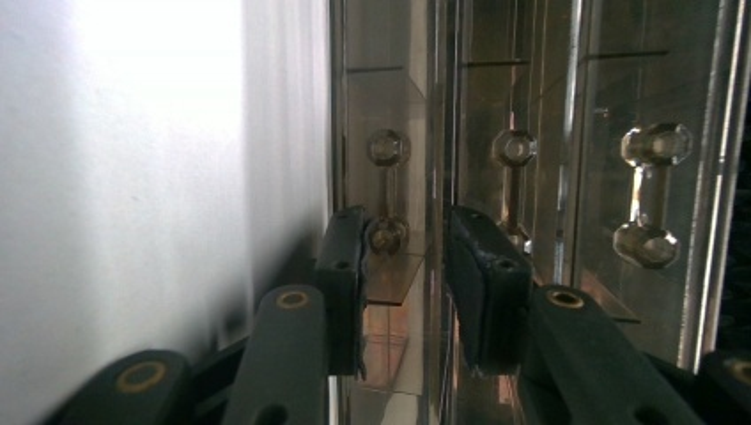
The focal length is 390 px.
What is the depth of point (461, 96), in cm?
9.7
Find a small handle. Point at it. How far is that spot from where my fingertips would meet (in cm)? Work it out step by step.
Where the fingertips would meet: at (405, 241), depth: about 11.2 cm
Small handle: at (656, 147), depth: about 8.5 cm
Forward = object depth - fingertip depth = 8.5 - 11.2 = -2.7 cm
Right of the fingertips: about 5.4 cm
Down from the fingertips: about -2.3 cm
Straight-line distance = sqrt(forward^2 + right^2 + down^2) = sqrt((-2.7)^2 + 5.4^2 + (-2.3)^2) = 6.5 cm
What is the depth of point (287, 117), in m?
0.09
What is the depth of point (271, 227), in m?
0.08
